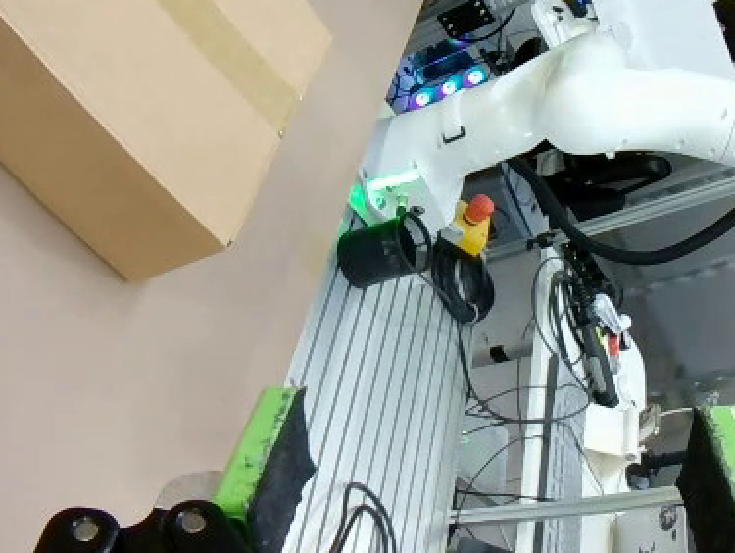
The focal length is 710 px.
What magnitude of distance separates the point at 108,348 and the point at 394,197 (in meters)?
0.61

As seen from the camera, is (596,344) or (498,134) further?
(596,344)

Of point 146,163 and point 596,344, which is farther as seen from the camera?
point 596,344

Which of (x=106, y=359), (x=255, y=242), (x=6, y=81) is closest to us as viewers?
(x=6, y=81)

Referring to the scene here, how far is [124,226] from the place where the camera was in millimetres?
437

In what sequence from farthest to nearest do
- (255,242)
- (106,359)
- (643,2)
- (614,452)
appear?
(643,2)
(614,452)
(255,242)
(106,359)

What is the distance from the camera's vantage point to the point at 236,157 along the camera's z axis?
1.486 ft

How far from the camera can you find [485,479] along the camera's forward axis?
1.09 meters

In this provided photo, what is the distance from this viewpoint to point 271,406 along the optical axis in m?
0.14

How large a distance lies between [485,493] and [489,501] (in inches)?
0.77

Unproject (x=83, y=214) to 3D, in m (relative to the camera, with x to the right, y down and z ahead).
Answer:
(-0.186, -0.038, 0.439)

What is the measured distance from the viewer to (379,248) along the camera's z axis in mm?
929

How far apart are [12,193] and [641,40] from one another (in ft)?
6.54

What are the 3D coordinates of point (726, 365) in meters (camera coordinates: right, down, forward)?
(1.505, 0.397, 2.730)

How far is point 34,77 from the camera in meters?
0.35

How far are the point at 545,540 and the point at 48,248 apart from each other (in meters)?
0.84

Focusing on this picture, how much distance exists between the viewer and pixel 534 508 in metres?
0.94

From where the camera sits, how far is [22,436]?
0.39 m

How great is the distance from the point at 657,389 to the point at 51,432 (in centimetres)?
288.9

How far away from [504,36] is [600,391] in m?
1.57

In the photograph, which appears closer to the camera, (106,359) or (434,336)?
(106,359)

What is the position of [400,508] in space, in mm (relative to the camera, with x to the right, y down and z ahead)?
(39, 313, 924)

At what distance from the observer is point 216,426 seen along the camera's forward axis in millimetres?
521
